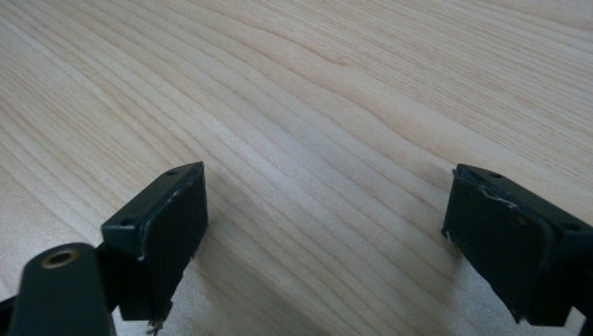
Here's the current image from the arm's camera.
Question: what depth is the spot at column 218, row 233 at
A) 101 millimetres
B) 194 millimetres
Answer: A) 101 millimetres

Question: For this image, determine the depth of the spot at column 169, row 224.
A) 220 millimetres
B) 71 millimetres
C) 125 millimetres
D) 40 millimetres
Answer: B) 71 millimetres

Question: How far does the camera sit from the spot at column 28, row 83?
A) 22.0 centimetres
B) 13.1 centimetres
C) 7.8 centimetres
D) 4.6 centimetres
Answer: B) 13.1 centimetres

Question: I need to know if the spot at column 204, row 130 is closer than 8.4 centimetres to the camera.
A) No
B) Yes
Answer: A) No

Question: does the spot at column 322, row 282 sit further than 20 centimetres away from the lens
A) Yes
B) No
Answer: B) No

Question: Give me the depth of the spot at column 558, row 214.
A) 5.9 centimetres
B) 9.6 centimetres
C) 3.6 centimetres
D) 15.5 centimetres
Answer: A) 5.9 centimetres

